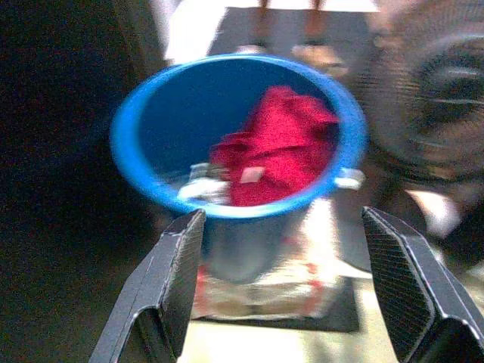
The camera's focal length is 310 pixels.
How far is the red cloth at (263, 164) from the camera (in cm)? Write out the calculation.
True size ≈ 20.2 cm
Edges: (231, 200), (320, 102)
Apparent size = sqrt((320 - 231)^2 + (200 - 102)^2) = 132 px
Depth = focal length * true size / apparent size = 310 * 20.2 / 132 = 47.4 cm
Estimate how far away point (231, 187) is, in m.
0.48
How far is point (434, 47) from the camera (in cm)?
48.2
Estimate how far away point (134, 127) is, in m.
0.43
